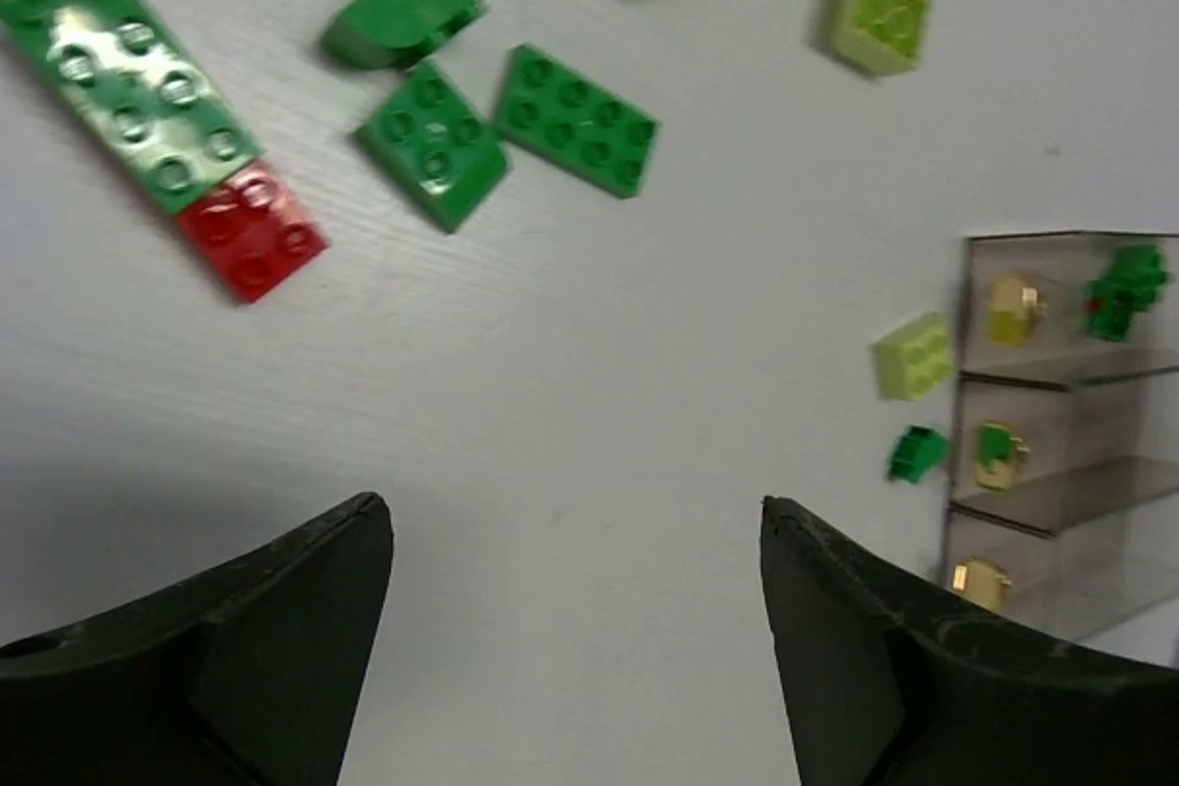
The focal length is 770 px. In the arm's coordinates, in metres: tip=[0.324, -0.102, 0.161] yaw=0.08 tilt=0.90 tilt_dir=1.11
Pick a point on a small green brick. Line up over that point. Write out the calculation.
Small green brick: at (915, 353)
Going straight down, the gripper lands at: (362, 422)
Offset right in the image: about 0.274 m
Offset up in the image: about 0.019 m
Image right, in the arm's axes = (cos(yaw), sin(yaw)) = (cos(0.08), sin(0.08)) = (0.997, 0.080)
Image up, in the arm's axes = (-sin(yaw), cos(yaw)) = (-0.080, 0.997)
Move = offset right * image right + offset up * image up = 0.274 * (0.997, 0.080) + 0.019 * (-0.080, 0.997) = (0.272, 0.041) m
New position = tip + move = (0.324, -0.102) + (0.272, 0.041) = (0.596, -0.061) m
Distance to move = sqrt(0.272^2 + 0.041^2) = 0.275 m
Already lined up (within 0.02 m)? 0.275 >= 0.02, so no
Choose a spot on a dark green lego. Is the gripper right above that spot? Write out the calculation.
Dark green lego: at (427, 137)
Going straight down, the gripper lands at: (362, 422)
Offset right in the image: about 0.018 m
Offset up in the image: about 0.096 m
Image right, in the arm's axes = (cos(yaw), sin(yaw)) = (cos(0.08), sin(0.08)) = (0.997, 0.080)
Image up, in the arm's axes = (-sin(yaw), cos(yaw)) = (-0.080, 0.997)
Move = offset right * image right + offset up * image up = 0.018 * (0.997, 0.080) + 0.096 * (-0.080, 0.997) = (0.010, 0.097) m
New position = tip + move = (0.324, -0.102) + (0.010, 0.097) = (0.334, -0.005) m
Distance to move = sqrt(0.010^2 + 0.097^2) = 0.098 m
Lined up (within 0.02 m)? 0.098 >= 0.02, so no
